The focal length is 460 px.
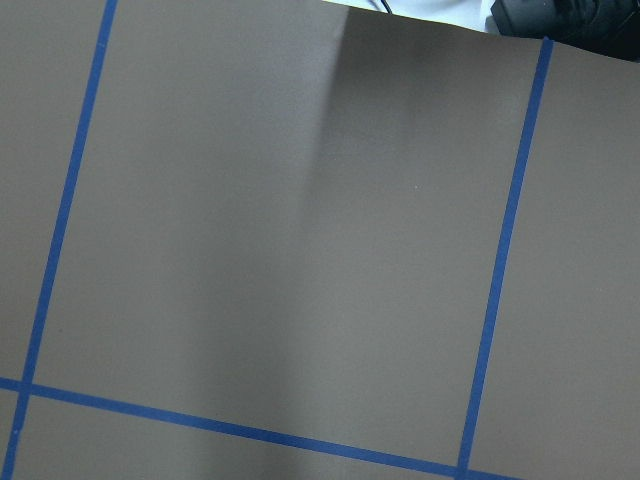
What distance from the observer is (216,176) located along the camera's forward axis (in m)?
0.423

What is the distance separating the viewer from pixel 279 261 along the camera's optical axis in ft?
1.383

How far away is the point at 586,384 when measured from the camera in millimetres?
420

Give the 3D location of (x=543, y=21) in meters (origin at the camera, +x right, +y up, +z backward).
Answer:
(0.234, 0.228, -0.483)

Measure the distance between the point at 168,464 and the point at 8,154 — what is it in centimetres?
31.9

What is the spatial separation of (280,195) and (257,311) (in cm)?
10.8

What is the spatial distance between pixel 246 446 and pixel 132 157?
283 mm

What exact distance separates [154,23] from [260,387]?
0.349 m

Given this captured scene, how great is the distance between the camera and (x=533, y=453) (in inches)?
16.46

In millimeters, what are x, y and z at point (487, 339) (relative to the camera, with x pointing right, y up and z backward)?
(152, -92, -421)

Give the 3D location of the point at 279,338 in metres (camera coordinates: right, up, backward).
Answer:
(-0.037, -0.091, -0.420)

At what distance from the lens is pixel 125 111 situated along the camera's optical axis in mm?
424

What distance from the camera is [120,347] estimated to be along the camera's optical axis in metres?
0.419

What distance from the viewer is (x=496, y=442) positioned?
0.418 metres

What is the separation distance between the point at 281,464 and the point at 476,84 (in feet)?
1.283

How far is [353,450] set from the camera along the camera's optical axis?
1.371ft

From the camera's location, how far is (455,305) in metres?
0.421

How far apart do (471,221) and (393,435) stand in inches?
8.17
